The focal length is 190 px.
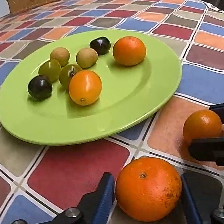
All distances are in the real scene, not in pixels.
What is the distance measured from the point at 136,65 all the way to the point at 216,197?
0.171m

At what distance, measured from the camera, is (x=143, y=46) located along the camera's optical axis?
216 mm

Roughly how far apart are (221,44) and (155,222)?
30.8 cm

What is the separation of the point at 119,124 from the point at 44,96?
100mm

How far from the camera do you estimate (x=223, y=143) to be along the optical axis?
0.334 ft

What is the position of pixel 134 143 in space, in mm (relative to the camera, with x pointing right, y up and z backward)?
(19, -26, -152)

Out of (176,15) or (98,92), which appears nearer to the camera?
(98,92)

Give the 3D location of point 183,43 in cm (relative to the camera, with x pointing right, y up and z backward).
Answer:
(11.2, 11.5, -27.9)

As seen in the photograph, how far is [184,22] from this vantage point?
361mm

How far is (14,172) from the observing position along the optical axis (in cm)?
14.6

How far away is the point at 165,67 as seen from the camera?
7.85 inches

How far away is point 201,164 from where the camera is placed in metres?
0.129

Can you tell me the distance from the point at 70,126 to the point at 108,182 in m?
0.065

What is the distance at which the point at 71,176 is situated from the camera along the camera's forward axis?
0.139 metres

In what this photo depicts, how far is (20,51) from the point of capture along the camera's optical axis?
343 millimetres

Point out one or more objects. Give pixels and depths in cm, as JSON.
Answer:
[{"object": "green plate", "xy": [136, 105], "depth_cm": 16.2}, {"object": "large orange", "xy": [148, 188], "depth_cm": 9.2}, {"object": "smaller orange", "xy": [202, 125], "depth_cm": 12.6}]

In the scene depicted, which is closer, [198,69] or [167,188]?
[167,188]

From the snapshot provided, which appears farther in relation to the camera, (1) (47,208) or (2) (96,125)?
(2) (96,125)
